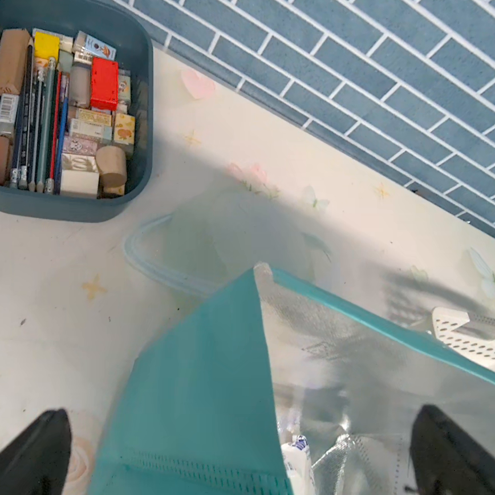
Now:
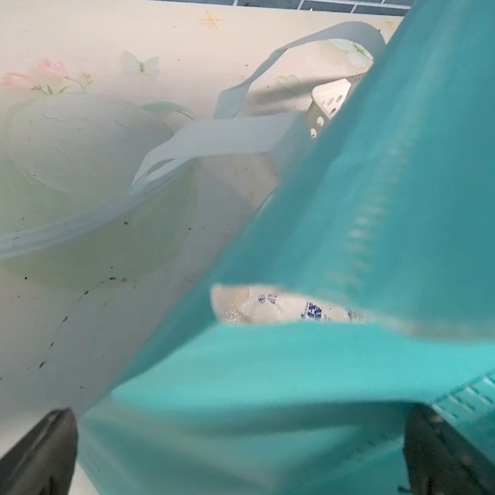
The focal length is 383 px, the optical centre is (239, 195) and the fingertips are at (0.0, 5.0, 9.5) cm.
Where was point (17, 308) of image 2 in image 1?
[164, 326]
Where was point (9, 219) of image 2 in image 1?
[188, 263]
